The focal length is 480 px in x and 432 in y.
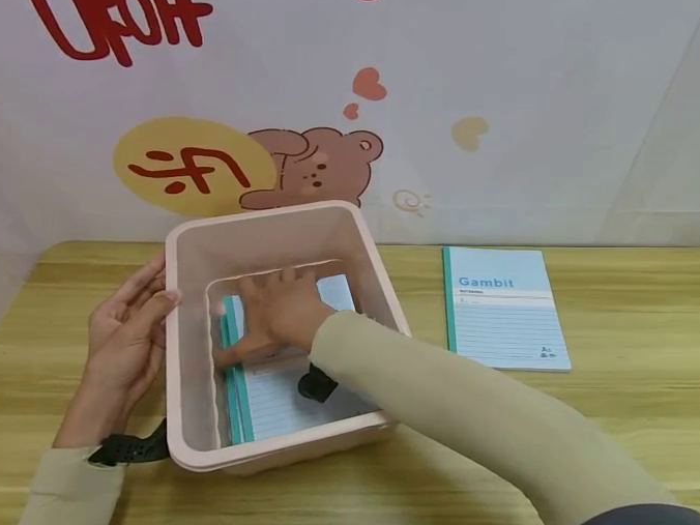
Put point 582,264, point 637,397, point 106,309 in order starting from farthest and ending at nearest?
1. point 582,264
2. point 637,397
3. point 106,309

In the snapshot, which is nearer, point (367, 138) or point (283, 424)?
point (283, 424)

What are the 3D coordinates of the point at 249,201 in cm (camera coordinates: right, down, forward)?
(-13.1, -8.8, 64.2)

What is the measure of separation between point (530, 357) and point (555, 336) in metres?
0.06

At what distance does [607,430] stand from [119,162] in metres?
0.64

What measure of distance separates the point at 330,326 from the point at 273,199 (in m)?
0.29

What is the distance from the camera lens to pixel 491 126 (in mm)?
548

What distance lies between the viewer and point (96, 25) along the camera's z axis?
0.42m

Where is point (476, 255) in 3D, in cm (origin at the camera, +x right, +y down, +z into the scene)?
(18.5, -1.1, 69.7)

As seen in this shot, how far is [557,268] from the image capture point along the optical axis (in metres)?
0.68

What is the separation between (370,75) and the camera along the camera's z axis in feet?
1.63

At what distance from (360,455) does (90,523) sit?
24.1cm

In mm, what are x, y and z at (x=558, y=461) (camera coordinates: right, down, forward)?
(124, 130, 283)

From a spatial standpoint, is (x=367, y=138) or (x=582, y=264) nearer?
(x=367, y=138)

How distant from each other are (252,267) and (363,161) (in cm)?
19.9

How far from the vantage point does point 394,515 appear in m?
0.47

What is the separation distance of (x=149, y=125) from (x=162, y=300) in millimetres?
218

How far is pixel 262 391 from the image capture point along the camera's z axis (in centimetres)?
52.3

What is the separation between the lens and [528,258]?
68.9 cm

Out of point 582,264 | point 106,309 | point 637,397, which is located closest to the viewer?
point 106,309

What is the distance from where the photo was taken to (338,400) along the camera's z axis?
1.686 ft

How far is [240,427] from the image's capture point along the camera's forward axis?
0.51m
